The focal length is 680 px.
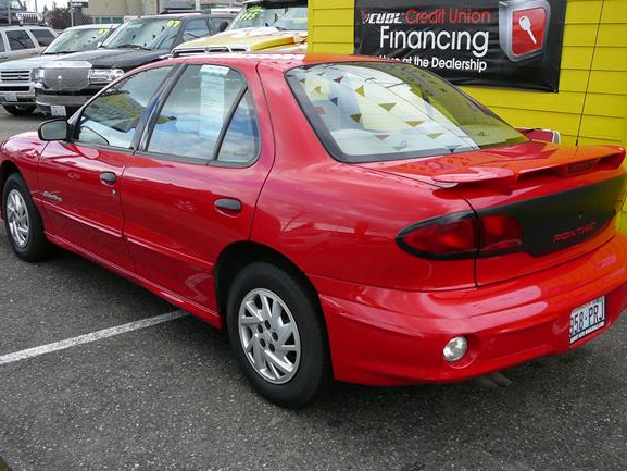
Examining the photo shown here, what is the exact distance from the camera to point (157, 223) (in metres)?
3.59

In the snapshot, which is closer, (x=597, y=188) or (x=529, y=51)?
(x=597, y=188)

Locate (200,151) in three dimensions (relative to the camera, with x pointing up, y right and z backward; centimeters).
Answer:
(43, -57, -344)

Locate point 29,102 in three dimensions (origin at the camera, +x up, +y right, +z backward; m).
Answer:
(2.87, -6.15, -14.67)

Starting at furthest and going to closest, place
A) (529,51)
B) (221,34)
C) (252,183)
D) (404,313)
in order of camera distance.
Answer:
(221,34)
(529,51)
(252,183)
(404,313)

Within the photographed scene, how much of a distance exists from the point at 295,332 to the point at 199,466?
2.17 ft

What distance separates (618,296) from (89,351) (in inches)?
107

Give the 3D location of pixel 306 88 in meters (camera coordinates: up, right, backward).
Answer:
(0.70, -0.03, -3.21)

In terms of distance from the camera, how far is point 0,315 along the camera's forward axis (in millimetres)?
4273

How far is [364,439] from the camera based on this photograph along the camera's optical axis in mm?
2885

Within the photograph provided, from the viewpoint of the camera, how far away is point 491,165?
272 centimetres

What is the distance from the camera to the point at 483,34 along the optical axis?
6411 millimetres

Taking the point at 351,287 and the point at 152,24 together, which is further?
the point at 152,24

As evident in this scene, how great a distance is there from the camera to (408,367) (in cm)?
253

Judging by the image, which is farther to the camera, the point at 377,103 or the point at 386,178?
the point at 377,103

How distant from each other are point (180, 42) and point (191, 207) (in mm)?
9616

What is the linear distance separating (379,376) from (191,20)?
11021mm

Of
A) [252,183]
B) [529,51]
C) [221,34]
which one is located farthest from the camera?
[221,34]

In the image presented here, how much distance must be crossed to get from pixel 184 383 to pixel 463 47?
4648 millimetres

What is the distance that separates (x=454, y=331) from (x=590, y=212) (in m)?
0.94

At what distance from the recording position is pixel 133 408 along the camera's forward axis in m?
3.17

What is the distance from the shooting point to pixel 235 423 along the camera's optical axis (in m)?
3.03

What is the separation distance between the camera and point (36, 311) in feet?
14.2
